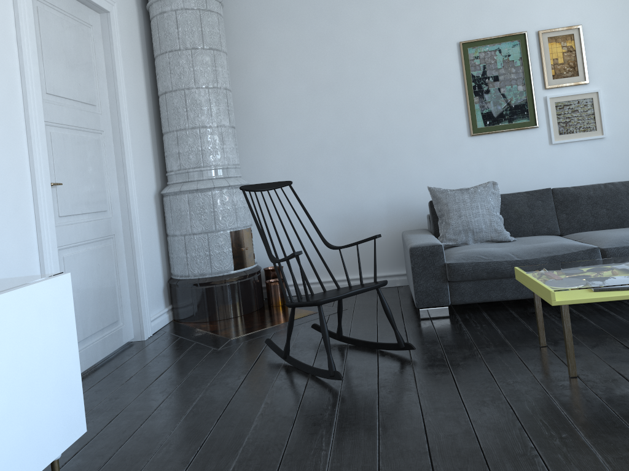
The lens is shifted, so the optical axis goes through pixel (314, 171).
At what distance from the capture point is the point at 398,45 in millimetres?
4698

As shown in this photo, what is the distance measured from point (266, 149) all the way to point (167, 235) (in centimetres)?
114

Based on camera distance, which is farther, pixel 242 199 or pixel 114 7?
pixel 242 199

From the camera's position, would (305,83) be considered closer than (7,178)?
No

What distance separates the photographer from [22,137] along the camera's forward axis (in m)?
2.77

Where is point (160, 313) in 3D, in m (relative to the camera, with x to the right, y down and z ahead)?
(-1.17, 1.09, 4.13)

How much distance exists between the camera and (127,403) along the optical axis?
8.68 ft

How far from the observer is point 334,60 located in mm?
4761

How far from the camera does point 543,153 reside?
14.9 ft

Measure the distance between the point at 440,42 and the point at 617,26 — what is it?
56.9 inches

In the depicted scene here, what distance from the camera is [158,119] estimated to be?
460 centimetres

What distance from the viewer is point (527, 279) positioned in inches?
104

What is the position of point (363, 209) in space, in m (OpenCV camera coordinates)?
(0.43, 0.33, 4.72)

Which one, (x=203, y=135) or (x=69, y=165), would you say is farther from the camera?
(x=203, y=135)

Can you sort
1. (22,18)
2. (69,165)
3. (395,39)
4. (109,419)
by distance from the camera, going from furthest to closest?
(395,39) > (69,165) > (22,18) > (109,419)

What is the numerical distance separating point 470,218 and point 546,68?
1584 mm

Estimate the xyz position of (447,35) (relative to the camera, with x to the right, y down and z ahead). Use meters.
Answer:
(1.14, -1.16, 4.65)

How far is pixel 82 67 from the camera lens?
3.55m

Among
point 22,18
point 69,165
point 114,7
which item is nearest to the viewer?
point 22,18

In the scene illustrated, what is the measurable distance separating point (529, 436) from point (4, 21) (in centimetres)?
299

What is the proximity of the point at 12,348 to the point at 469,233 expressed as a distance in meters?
3.02

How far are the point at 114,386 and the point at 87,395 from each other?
0.48ft

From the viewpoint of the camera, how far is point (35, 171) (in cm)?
280
